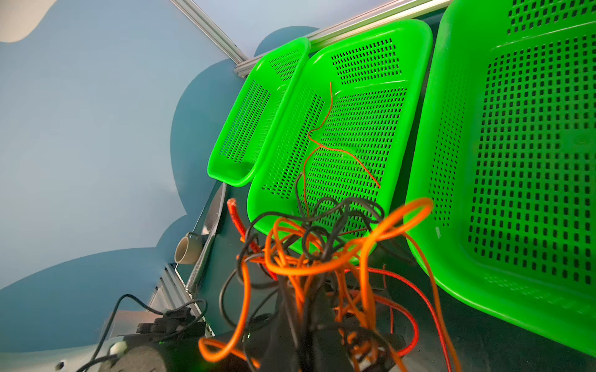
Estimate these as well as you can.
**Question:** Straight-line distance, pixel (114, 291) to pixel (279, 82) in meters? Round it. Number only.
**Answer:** 0.80

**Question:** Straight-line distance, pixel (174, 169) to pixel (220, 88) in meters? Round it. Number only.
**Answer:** 0.32

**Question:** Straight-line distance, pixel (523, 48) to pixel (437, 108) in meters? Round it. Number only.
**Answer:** 0.19

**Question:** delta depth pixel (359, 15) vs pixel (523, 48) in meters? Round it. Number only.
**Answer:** 0.16

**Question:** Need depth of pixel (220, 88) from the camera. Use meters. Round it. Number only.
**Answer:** 0.78

